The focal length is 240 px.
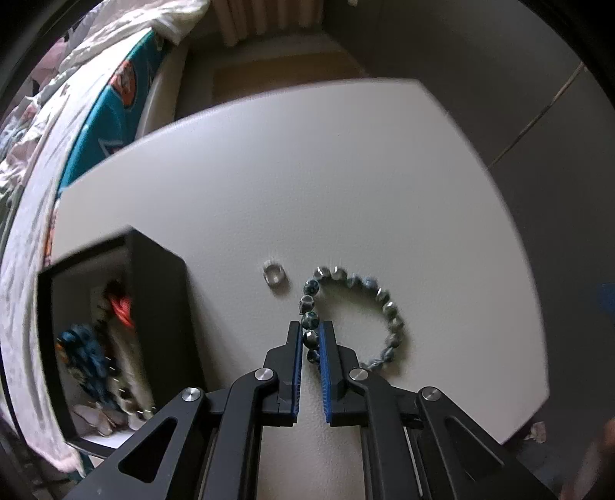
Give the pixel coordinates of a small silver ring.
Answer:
(274, 276)

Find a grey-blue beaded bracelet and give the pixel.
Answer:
(378,298)

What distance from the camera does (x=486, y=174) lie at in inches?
6.21

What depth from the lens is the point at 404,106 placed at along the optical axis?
173 millimetres

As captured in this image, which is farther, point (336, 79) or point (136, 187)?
point (336, 79)

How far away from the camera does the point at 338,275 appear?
0.135 metres

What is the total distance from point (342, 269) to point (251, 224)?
6.4 centimetres

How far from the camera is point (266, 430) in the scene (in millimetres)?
116

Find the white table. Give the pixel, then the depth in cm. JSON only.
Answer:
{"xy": [308, 174], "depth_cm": 15.5}

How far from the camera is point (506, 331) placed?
128mm

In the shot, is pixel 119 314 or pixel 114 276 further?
pixel 114 276

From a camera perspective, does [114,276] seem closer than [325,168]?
Yes

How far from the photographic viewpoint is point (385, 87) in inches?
7.09

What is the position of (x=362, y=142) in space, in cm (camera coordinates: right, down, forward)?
(4.2, -9.6, 16.2)

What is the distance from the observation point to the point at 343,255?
142mm

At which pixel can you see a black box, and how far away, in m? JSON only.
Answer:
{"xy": [161, 307], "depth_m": 0.099}

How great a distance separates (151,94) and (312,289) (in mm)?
740

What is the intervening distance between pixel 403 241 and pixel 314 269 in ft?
0.201

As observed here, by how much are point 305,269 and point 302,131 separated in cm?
11.0

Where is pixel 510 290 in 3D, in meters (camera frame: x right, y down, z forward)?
(0.158, 0.018, 0.135)

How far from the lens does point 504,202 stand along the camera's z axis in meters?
0.423
